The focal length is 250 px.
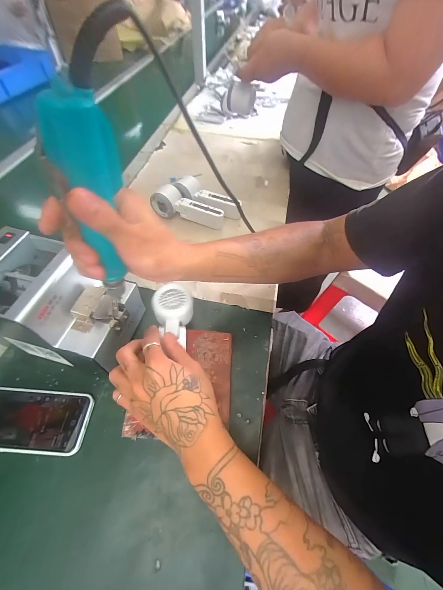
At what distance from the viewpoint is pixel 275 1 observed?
1.725 m

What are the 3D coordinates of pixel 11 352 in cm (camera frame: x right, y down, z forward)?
(-32.8, 9.0, 38.8)

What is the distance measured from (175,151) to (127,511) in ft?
2.666

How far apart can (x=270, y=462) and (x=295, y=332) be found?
0.860 ft

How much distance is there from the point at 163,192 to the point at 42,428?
468 mm

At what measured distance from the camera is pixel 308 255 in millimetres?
356

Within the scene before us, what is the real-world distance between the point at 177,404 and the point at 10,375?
29.5 centimetres

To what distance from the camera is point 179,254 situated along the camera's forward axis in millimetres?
264

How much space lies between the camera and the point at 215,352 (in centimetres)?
35.8

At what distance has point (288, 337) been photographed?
1.884ft

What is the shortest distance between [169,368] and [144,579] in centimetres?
22.3

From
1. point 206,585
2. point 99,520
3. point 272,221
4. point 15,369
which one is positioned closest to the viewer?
point 206,585

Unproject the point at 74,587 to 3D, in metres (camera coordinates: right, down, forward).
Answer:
(-0.153, 0.306, 0.259)

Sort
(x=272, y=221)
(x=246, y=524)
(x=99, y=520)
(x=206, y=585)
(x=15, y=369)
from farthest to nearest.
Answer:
(x=272, y=221) → (x=15, y=369) → (x=99, y=520) → (x=206, y=585) → (x=246, y=524)

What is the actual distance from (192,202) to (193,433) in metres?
0.455

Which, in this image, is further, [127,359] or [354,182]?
[354,182]

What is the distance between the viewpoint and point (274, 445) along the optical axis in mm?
468

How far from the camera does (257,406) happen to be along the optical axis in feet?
1.163

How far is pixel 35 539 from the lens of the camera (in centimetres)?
28.0

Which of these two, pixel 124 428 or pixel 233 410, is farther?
pixel 233 410

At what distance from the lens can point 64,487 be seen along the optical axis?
30.6cm

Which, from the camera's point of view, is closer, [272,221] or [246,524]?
[246,524]

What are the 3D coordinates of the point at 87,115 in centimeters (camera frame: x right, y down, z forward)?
(-8.7, -11.7, 16.1)
